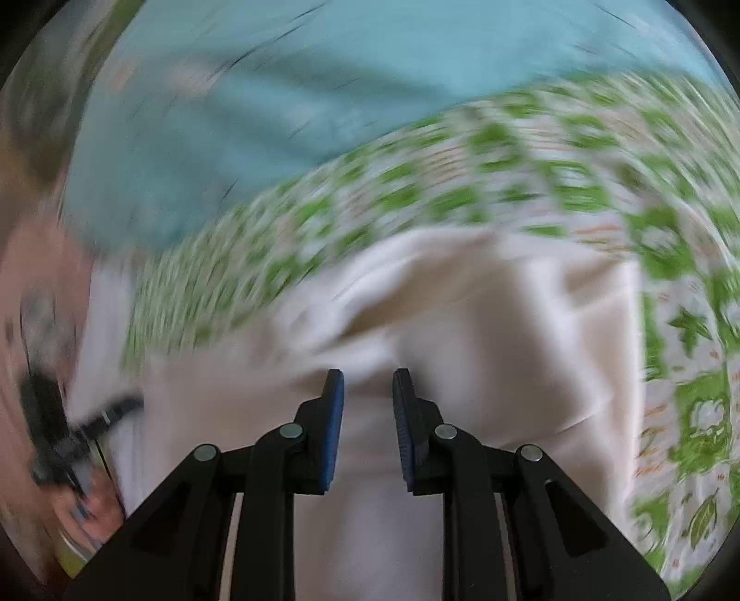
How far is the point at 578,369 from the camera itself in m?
0.099

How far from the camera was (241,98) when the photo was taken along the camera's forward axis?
0.712 ft

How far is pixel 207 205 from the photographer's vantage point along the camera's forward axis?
35.4 cm

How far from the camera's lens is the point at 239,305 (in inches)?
10.21

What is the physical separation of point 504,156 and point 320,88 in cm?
17.9

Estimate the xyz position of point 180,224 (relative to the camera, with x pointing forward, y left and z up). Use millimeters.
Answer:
(390, 313, 134)

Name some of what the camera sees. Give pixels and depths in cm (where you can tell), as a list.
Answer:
- bed [531, 175]: 14.5 cm
- cream garment [486, 333]

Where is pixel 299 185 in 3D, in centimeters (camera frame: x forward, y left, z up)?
(27.6, 7.1, 12.6)

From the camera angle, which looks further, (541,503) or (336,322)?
(336,322)

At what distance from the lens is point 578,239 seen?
0.119m

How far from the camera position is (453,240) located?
0.474ft

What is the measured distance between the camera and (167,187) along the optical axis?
0.325 m

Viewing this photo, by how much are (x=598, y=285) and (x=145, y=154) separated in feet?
1.650

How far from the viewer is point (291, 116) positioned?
236 millimetres

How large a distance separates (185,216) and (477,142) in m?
0.423

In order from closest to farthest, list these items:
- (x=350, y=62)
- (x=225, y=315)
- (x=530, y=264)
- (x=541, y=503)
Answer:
(x=541, y=503)
(x=530, y=264)
(x=350, y=62)
(x=225, y=315)

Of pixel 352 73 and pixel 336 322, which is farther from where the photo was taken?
pixel 352 73

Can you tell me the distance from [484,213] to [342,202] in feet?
0.413
